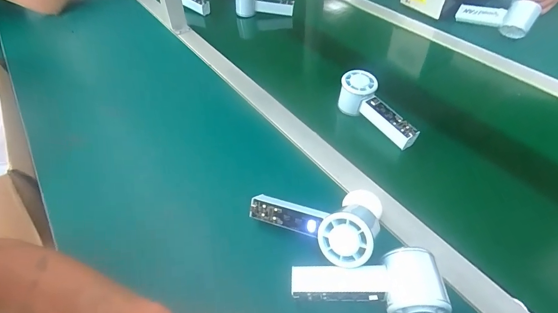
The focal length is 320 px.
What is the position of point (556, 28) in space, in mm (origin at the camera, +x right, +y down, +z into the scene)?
(672, -310, 790)

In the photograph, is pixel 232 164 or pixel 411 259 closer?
pixel 411 259

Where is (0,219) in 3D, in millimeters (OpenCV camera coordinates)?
(-394, 89, 450)

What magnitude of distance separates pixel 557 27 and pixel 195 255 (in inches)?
45.80

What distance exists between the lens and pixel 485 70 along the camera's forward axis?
0.903m

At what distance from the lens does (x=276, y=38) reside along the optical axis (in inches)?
35.30

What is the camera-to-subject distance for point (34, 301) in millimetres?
310

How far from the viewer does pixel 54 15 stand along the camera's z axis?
0.857m

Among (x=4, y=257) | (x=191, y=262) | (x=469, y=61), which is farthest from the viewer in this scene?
(x=191, y=262)

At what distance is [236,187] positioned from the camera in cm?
92.3

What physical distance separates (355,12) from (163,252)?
1012mm

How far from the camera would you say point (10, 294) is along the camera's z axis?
0.312m

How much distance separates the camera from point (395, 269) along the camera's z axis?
33.7 cm

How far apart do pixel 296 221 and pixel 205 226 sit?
0.683 metres

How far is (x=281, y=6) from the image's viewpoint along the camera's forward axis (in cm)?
79.8

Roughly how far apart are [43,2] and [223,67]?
1.882 feet

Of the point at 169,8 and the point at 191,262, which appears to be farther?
the point at 191,262

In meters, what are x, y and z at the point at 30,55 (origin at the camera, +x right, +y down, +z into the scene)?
(-0.724, -0.297, 0.921)

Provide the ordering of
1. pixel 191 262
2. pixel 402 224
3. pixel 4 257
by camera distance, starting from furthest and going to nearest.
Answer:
pixel 191 262, pixel 402 224, pixel 4 257

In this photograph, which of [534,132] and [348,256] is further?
[534,132]

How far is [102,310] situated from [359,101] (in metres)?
0.443

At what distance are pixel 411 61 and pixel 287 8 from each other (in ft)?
1.184

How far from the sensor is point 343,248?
1.129 feet
